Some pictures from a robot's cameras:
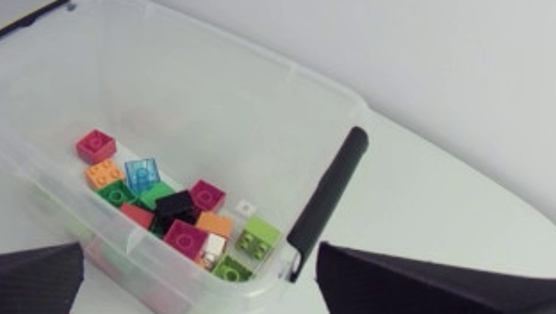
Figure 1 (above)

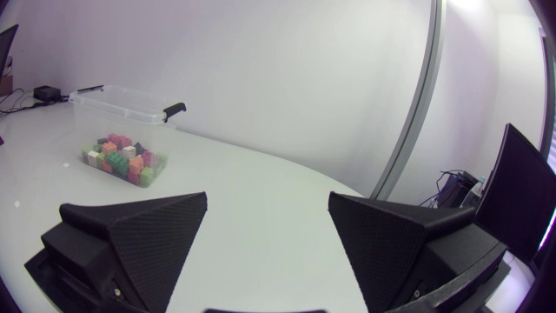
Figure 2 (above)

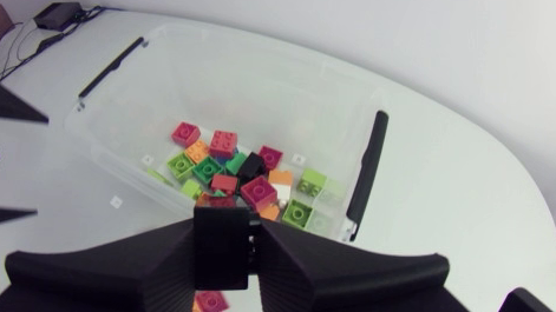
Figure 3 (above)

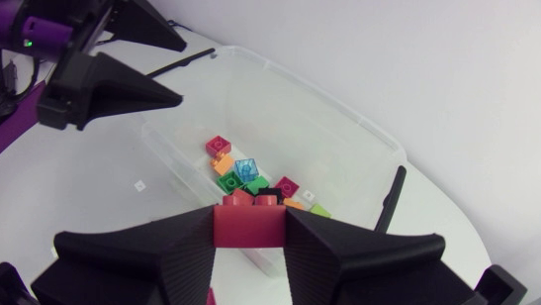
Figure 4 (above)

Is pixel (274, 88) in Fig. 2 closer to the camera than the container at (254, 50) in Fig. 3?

No.

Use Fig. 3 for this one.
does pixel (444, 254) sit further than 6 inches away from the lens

Yes.

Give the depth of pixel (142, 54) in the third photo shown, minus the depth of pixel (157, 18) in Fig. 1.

-2.3 inches.

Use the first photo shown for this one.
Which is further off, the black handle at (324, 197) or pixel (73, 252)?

The black handle at (324, 197).

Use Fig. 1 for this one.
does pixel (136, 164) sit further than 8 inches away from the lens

Yes.

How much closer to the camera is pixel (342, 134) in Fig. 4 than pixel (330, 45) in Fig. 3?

10.4 inches.

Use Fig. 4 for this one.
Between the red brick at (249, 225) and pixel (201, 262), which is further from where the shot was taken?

The red brick at (249, 225).

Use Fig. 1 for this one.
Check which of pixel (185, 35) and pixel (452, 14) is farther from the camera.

Pixel (452, 14).

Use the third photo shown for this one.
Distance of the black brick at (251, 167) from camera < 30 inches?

Yes.

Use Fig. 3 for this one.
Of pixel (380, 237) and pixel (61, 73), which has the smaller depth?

Pixel (380, 237).

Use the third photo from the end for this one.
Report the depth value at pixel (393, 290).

1.6 inches.

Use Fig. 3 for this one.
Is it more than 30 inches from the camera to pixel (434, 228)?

No.

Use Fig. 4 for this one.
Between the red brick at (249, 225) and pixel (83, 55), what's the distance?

5.4 inches.

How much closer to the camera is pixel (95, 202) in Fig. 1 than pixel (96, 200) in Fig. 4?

3.7 inches.

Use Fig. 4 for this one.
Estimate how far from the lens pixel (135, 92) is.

5.1 inches.

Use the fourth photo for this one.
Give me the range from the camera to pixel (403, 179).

7.7 inches.

